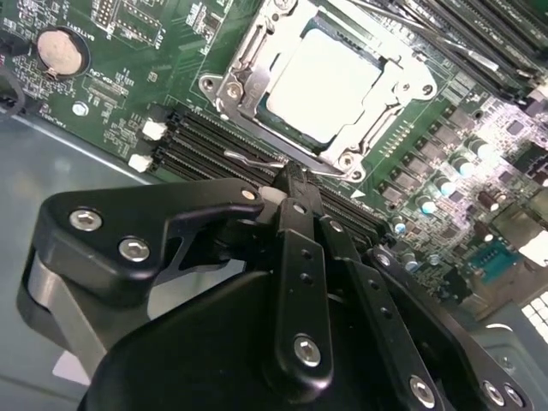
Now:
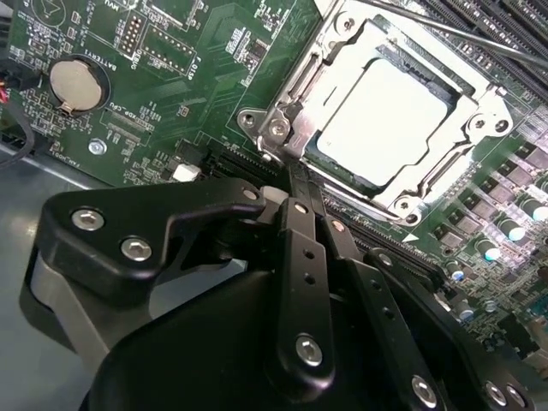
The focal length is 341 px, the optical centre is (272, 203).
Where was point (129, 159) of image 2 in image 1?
[108, 120]
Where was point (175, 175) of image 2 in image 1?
[144, 131]
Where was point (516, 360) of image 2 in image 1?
[455, 307]
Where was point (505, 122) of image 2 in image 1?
[430, 87]
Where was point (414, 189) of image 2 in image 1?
[356, 147]
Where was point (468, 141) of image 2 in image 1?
[399, 103]
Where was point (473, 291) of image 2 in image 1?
[418, 245]
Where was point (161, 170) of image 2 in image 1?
[136, 130]
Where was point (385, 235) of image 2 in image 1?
[335, 191]
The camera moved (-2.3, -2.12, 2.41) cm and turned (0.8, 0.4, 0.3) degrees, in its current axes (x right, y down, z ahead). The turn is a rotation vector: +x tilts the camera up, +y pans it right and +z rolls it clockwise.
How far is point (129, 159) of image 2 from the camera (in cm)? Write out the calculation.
Same point in image 1: (108, 120)
Lens distortion: small
With the camera's turn undone = (108, 120) rotated by (-0.8, -0.4, -0.3) degrees = (105, 126)
Parallax in y = 126 − 159 = -33 px
Pixels from centre = 126 − 203 = -77 px
Depth = (focal length × move down − pixels from centre × move ahead) ÷ parallax = (341 × (-2.12) − (-77) × 2.41) ÷ (-33) = (-722.92 − (-185.57)) ÷ (-33) = -537.35 ÷ (-33) = 16.3 cm
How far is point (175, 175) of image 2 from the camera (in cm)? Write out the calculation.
Same point in image 1: (144, 131)
Lens distortion: small
With the camera's turn undone = (144, 131) rotated by (-0.8, -0.4, -0.3) degrees = (141, 136)
Parallax in y = 136 − 175 = -39 px
Pixels from centre = 136 − 203 = -67 px
Depth = (focal length × move down − pixels from centre × move ahead) ÷ parallax = (341 × (-2.12) − (-67) × 2.41) ÷ (-39) = (-722.92 − (-161.47)) ÷ (-39) = -561.45 ÷ (-39) = 14.4 cm
